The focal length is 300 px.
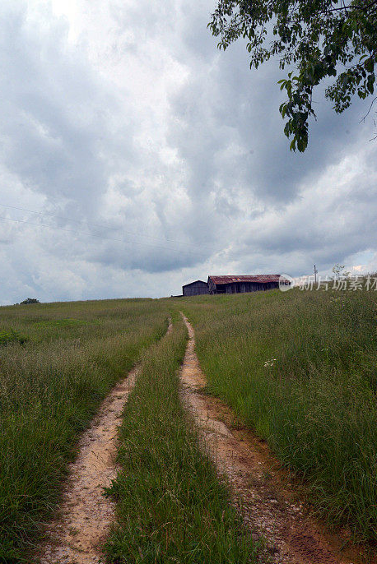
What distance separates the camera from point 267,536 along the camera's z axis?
2.75m

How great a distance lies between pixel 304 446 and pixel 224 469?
43.1 inches

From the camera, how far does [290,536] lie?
2.82 metres

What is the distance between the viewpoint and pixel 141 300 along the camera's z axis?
62453 millimetres

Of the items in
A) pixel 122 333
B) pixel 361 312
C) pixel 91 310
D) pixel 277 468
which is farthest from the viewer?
pixel 91 310

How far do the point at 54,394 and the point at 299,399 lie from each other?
4.59 m

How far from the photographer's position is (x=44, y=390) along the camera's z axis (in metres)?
5.90

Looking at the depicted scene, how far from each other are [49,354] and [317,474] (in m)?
7.25

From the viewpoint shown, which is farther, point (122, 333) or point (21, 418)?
point (122, 333)

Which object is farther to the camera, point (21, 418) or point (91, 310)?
point (91, 310)

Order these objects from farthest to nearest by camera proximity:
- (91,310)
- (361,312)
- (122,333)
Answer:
(91,310)
(122,333)
(361,312)

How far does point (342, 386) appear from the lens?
190 inches

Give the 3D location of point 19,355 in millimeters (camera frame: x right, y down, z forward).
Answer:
(-4635, 2032, 8342)

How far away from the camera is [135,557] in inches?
94.1

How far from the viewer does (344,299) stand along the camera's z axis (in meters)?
8.36

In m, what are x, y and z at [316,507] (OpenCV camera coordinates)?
(1.36, 2.40, 3.21)

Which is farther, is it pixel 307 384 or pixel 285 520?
pixel 307 384

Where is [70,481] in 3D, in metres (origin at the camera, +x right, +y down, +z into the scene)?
(-1.53, 2.59, 3.93)

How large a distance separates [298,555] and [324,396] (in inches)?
74.4

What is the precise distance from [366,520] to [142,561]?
2039mm

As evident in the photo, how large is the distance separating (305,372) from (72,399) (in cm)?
470

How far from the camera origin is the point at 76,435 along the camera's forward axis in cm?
520

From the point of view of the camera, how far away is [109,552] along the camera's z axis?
2.65m
